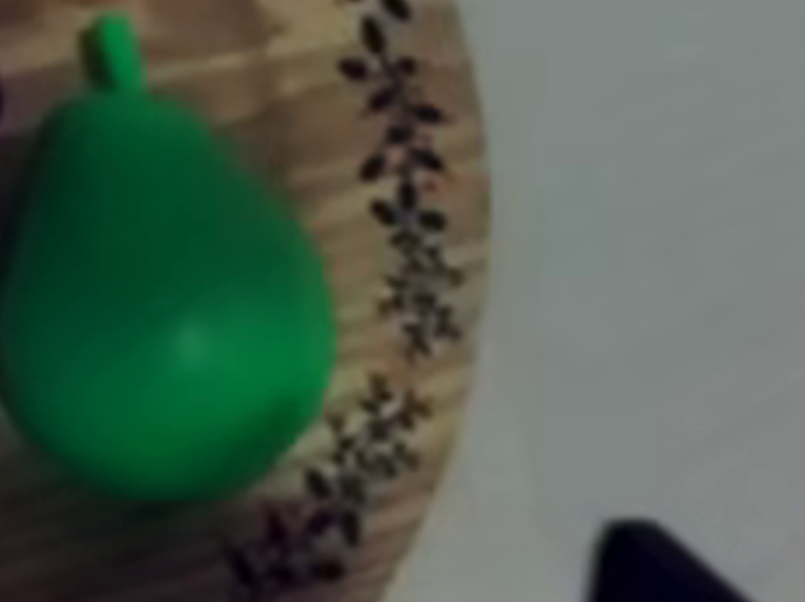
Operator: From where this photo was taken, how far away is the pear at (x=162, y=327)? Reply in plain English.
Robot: It's about 226 millimetres away.
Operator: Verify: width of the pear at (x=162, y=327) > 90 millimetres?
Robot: No.
